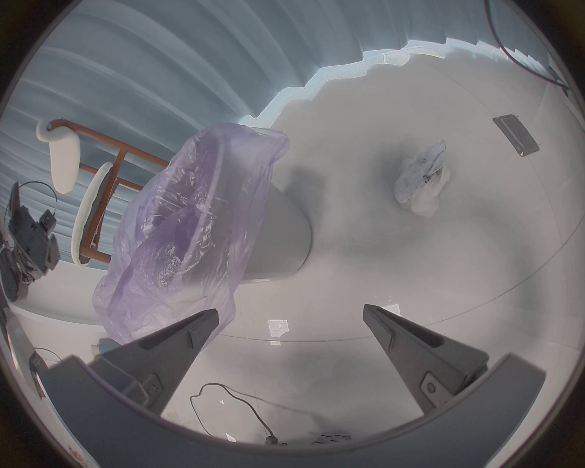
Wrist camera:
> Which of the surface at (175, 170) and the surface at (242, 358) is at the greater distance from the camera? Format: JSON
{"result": "surface at (242, 358)"}
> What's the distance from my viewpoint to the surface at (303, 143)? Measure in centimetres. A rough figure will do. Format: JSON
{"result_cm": 41}
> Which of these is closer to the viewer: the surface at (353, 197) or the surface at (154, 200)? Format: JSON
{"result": "surface at (154, 200)"}
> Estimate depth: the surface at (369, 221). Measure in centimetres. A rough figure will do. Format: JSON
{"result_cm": 28}
